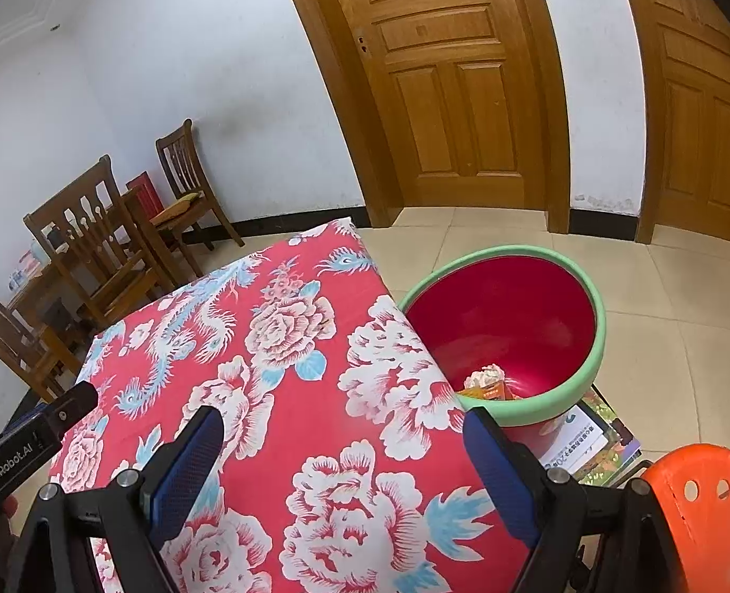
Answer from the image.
Can you tell me whether the point at x=464, y=235 or the point at x=125, y=130 is closer to the camera? Reply in plain English.
Comparing the point at x=464, y=235 and the point at x=125, y=130, the smaller distance from the camera belongs to the point at x=464, y=235.
Can you tell me whether the point at x=321, y=526 or the point at x=115, y=95 is closer to the camera? Reply in plain English.
Comparing the point at x=321, y=526 and the point at x=115, y=95, the smaller distance from the camera belongs to the point at x=321, y=526.
Can you tell me whether the point at x=423, y=106 or the point at x=305, y=483 is closer to the camera? Reply in plain English.
Comparing the point at x=423, y=106 and the point at x=305, y=483, the smaller distance from the camera belongs to the point at x=305, y=483.
What is the distance between the point at x=423, y=106 and the point at x=380, y=489, measured point to point? Reply in plain English.
The actual distance between the point at x=423, y=106 and the point at x=380, y=489 is close to 1.56m.
Depth estimate for the point at x=380, y=489, please. Reply in plain English.
The estimated depth of the point at x=380, y=489 from the camera is 0.20m.
